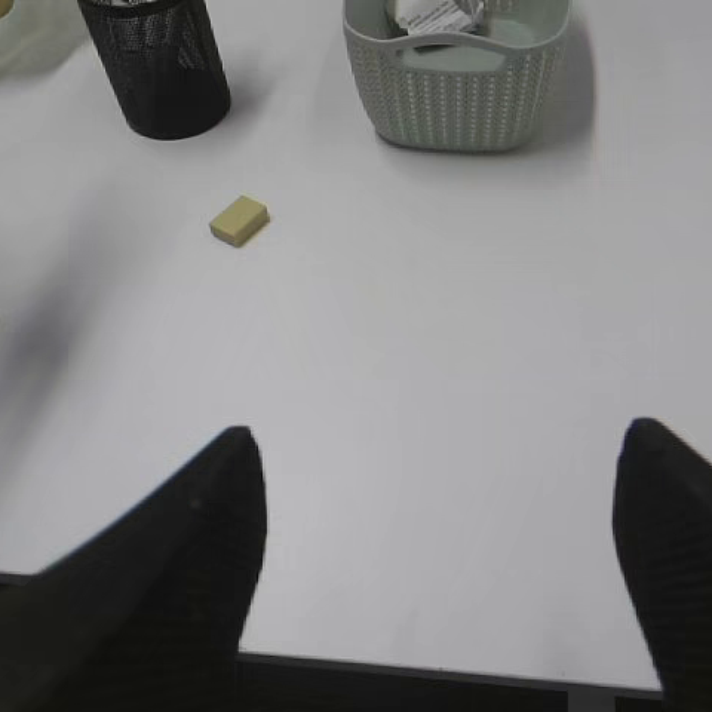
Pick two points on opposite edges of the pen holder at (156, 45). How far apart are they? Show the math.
Physical size ≈ 7.5 cm
Edge pixels: (108, 77), (214, 42)
Size in the image = sqrt((214 - 108)^2 + (77 - 42)^2) = 112 px
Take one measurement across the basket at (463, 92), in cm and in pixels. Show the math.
Physical size ≈ 13.1 cm
Edge pixels: (355, 76), (554, 76)
Size in the image = 554 - 355 = 199 px
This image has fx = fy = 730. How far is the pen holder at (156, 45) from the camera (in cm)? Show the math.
Depth = focal length * physical size / size in the image = 730 * 7.5 / 112 = 48.9 cm
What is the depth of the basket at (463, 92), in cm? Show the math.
Depth = focal length * physical size / size in the image = 730 * 13.1 / 199 = 48.1 cm
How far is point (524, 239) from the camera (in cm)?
46.7
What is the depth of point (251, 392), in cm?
39.9
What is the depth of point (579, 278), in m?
0.447
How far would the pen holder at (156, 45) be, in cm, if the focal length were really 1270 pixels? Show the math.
Depth = focal length * physical size / size in the image = 1270 * 7.5 / 112 = 85.0 cm
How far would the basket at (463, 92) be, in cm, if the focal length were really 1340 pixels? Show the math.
Depth = focal length * physical size / size in the image = 1340 * 13.1 / 199 = 88.2 cm
